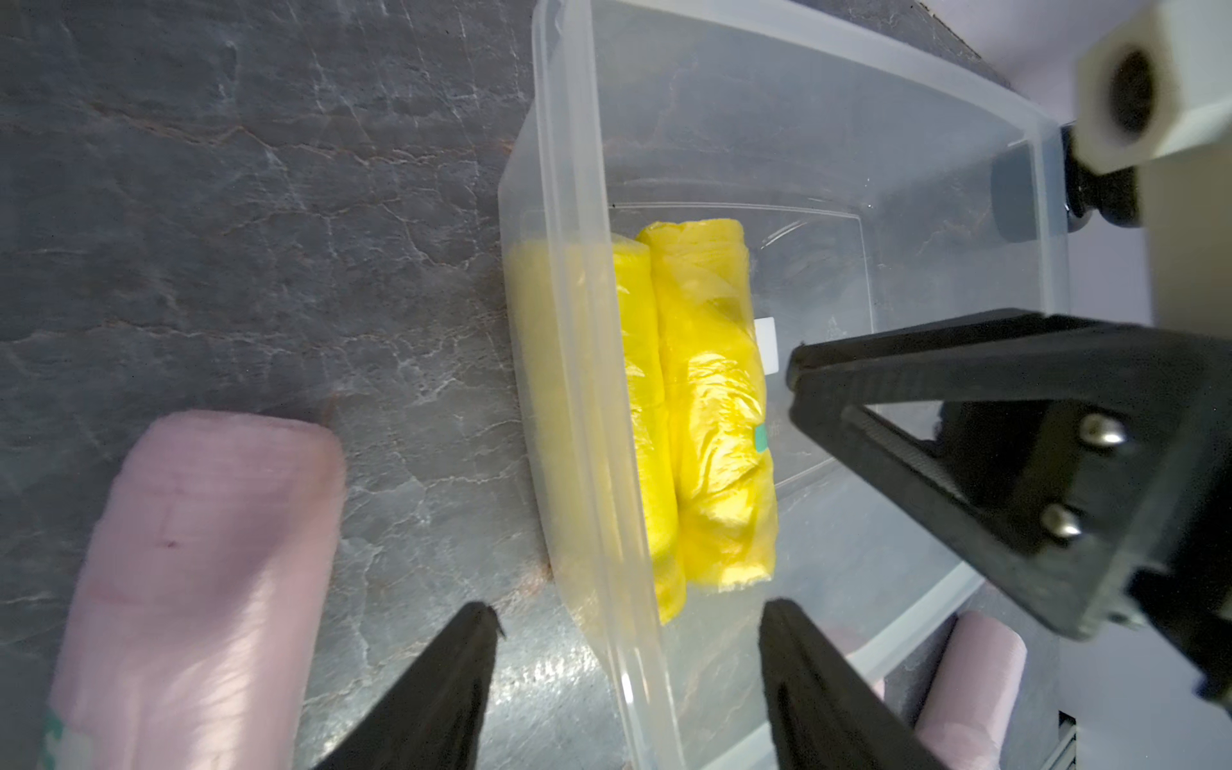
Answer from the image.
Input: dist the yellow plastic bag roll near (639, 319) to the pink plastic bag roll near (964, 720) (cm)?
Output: approx. 39.8 cm
